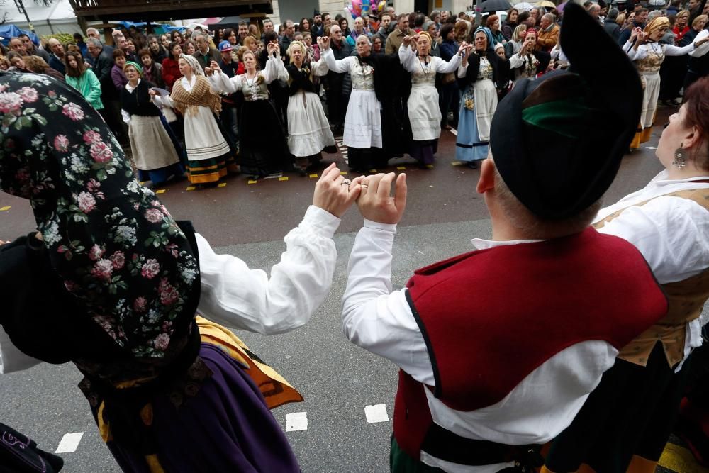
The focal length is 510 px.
When the red vest located at (520, 316) and point (674, 246) are compared by camera distance, the farther is point (674, 246).
The distance from point (107, 232) to the red vest located at (520, 316) is 0.78 meters.
Straight-line distance, point (376, 227) to point (674, 246): 0.79 meters.
From where the picture was taken, point (376, 227) is about 1.21 meters away.
As far as I can tell, point (107, 232) is 0.97 meters from the camera.
The distance between the camera and point (158, 403) comes out to 1.25 meters.
